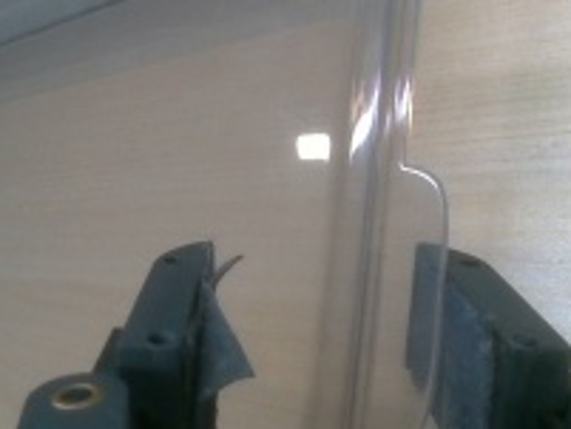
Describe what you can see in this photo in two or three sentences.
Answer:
A clear plastic item with a raised rim and a rounded tab on its edge lies over a light wood-grain surface, with bright reflections on it. Two dark gripper fingers come in from the bottom of the view, and a loose, torn-looking dark flap hangs from the left one.
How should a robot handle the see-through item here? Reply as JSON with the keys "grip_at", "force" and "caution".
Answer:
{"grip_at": "the rim or the rounded tab on the edge", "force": "gentle", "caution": "thin clear plastic can bend or crack, and reflections can make its edges hard to see"}
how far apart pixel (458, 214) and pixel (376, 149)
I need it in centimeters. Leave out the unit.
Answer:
3.0
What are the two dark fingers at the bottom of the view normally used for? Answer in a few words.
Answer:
Gripping and holding objects.
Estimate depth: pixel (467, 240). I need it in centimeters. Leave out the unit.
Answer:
11.7
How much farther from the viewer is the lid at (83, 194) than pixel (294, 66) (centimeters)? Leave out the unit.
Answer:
3.1
